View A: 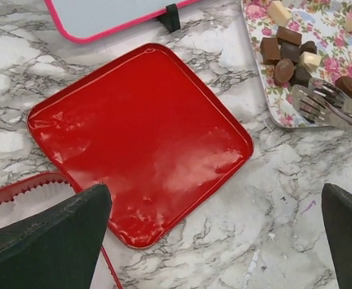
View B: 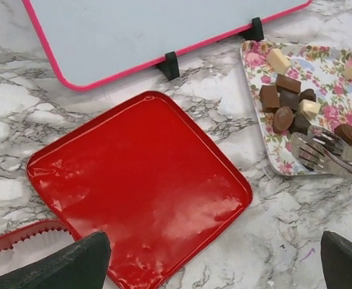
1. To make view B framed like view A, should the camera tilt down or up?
down
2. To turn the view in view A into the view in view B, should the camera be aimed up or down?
up
